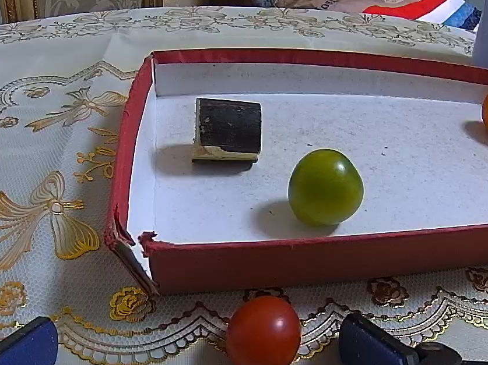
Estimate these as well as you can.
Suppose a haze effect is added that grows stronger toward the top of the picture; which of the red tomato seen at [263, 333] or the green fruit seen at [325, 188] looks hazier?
The green fruit

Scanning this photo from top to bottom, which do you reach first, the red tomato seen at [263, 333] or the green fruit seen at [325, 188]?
The green fruit

